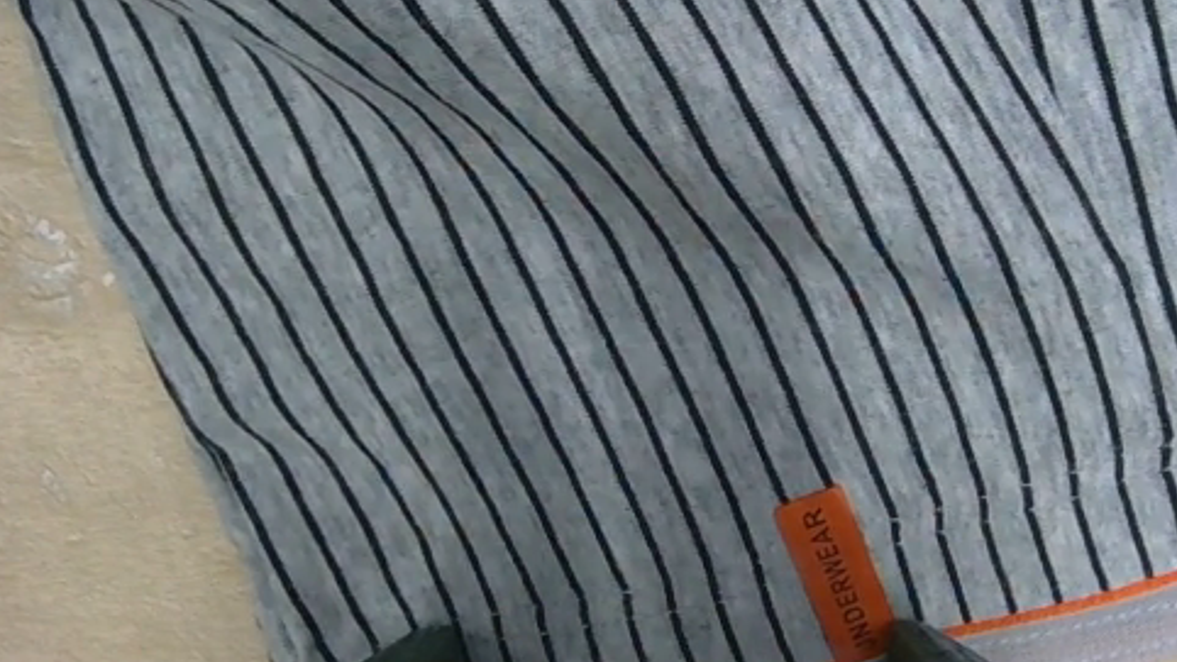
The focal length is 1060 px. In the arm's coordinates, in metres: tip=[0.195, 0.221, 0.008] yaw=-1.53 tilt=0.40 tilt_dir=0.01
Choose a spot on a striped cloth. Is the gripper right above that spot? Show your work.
Striped cloth: at (1024, 145)
Where the gripper would land: (670, 622)
Error right in the image ≈ 0.042 m
Error up in the image ≈ 0.064 m
Image right, in the arm's axes = (cos(yaw), sin(yaw)) = (cos(-1.53), sin(-1.53)) = (0.041, -0.999)
Image up, in the arm's axes = (-sin(yaw), cos(yaw)) = (0.999, 0.041)
Move = error right × image right + error up × image up = 0.042 × (0.041, -0.999) + 0.064 × (0.999, 0.041) = (0.066, -0.039) m
Goal = tip + move = (0.195, 0.221) + (0.066, -0.039) = (0.261, 0.182) m
Length of the move = √(0.066² + (-0.039)²) = 0.077 m
Lined up (within 0.02 m)? 0.077 ≥ 0.02, so no
